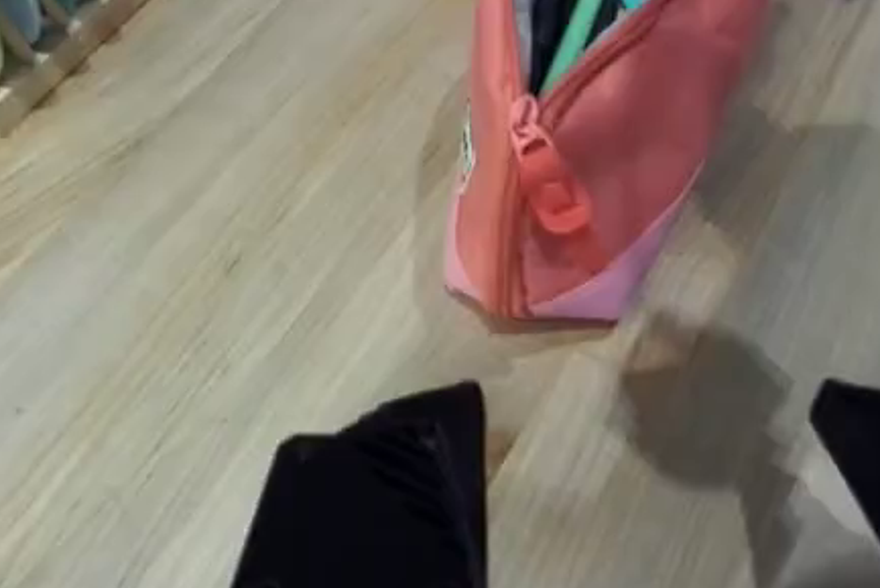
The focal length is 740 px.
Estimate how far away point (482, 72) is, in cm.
25.8
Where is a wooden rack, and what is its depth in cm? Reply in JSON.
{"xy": [3, 98], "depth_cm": 35.0}
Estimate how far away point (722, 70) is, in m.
0.29
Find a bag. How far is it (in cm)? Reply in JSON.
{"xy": [584, 155], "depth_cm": 24.7}
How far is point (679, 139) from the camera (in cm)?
27.9
